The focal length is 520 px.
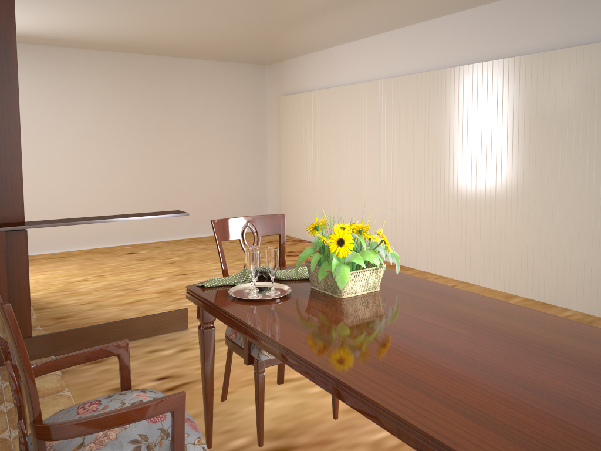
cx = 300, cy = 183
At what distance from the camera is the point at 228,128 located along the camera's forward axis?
7.41m

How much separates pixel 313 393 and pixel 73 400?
118 cm

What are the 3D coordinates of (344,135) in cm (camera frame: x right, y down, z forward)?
(52, -57, 611)

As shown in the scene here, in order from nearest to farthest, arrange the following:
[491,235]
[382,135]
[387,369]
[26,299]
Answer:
[387,369] → [26,299] → [491,235] → [382,135]

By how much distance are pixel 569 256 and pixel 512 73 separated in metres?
1.51

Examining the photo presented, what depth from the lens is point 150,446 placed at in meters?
1.16

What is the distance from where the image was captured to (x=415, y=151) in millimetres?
5170

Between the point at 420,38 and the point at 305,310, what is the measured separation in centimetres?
423

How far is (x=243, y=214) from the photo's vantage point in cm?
762

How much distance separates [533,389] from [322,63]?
5863mm

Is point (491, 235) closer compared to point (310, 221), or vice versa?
point (491, 235)

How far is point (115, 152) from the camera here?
6.58 meters

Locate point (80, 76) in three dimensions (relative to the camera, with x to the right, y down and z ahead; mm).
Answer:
(-2674, -1305, 6311)

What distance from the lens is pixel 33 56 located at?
602 centimetres

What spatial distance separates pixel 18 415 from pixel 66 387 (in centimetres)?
176

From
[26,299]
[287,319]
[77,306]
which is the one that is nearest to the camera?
[287,319]

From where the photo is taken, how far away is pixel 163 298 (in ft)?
14.0

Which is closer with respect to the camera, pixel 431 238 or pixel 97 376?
pixel 97 376

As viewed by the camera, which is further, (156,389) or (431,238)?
(431,238)

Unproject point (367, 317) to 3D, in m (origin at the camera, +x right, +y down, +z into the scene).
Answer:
(0.18, 0.37, 1.43)

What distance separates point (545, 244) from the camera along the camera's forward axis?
405cm

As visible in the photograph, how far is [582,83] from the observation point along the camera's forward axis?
375 cm

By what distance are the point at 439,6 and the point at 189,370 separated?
11.7ft
